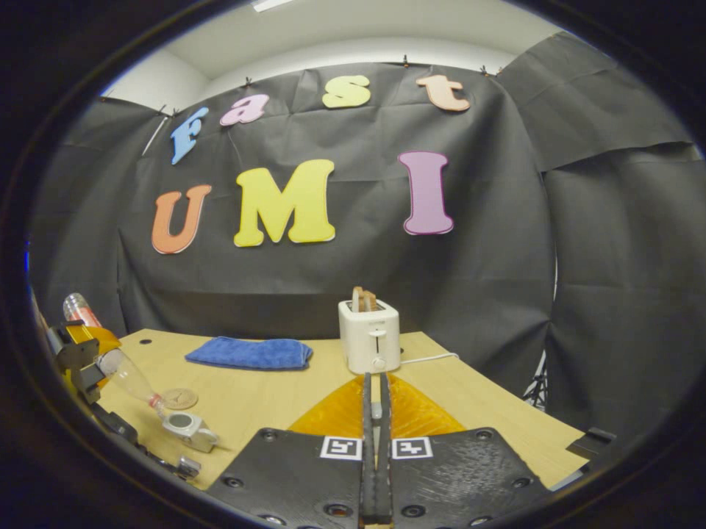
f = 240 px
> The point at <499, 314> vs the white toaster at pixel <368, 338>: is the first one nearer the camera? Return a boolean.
false
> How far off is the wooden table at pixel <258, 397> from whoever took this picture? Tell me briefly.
In this image, the depth of the wooden table at pixel <258, 397> is roughly 40 cm.
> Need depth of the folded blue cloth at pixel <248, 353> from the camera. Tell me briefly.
The folded blue cloth at pixel <248, 353> appears at a camera distance of 60 cm.
